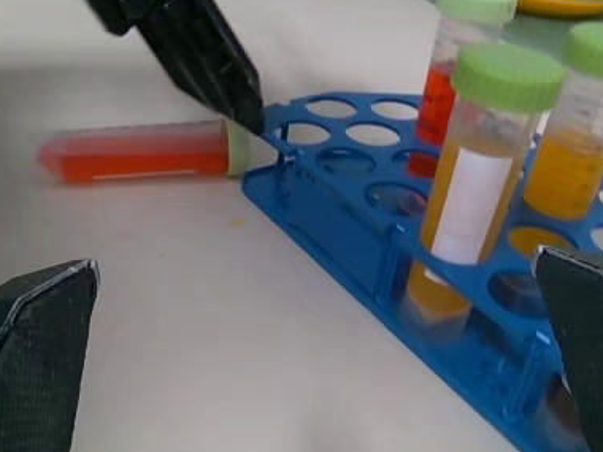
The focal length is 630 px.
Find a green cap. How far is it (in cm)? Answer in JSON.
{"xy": [503, 76], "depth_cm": 19.4}
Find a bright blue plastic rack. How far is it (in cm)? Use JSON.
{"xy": [345, 199], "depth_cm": 27.1}
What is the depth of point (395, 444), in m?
0.221
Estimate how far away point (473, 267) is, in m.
0.232
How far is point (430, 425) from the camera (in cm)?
22.9
